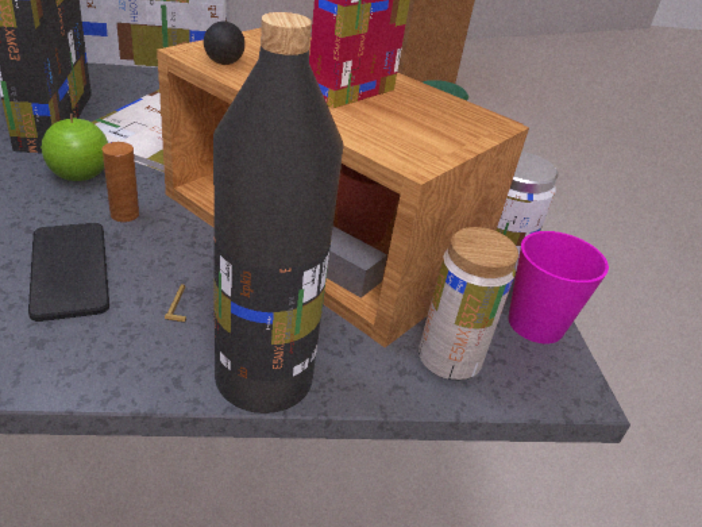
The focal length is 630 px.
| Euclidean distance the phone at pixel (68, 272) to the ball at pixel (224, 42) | 28 cm |
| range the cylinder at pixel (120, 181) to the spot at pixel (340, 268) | 27 cm |
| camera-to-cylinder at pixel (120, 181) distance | 69 cm |
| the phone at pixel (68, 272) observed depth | 63 cm |
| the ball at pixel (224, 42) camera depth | 63 cm |
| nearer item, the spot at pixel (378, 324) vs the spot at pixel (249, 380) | the spot at pixel (249, 380) |
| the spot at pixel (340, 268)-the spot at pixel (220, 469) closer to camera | the spot at pixel (340, 268) |
